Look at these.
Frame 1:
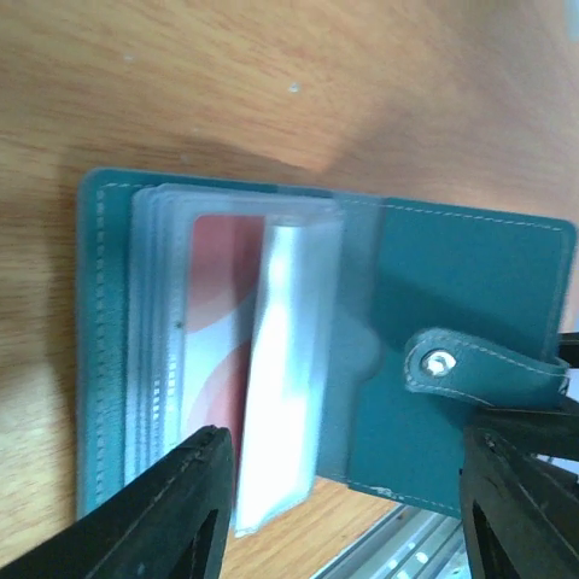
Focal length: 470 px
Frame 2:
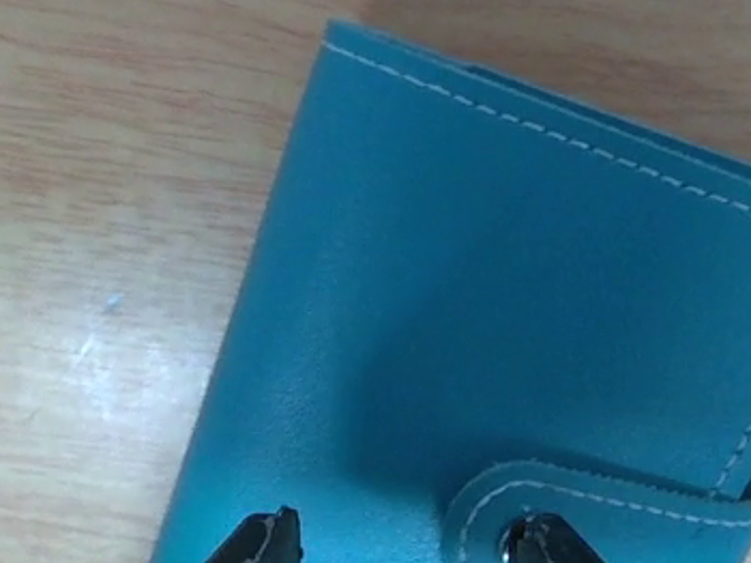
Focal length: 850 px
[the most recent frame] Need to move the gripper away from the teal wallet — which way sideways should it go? Left.
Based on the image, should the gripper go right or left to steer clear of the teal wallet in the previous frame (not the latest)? Left.
